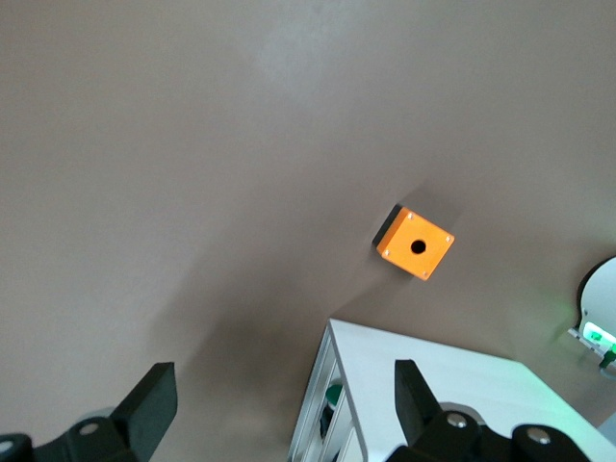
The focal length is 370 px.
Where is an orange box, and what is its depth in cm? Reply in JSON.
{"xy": [411, 243], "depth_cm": 50.7}
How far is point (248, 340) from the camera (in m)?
0.60
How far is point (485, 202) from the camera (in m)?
0.56
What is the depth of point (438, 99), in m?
0.52
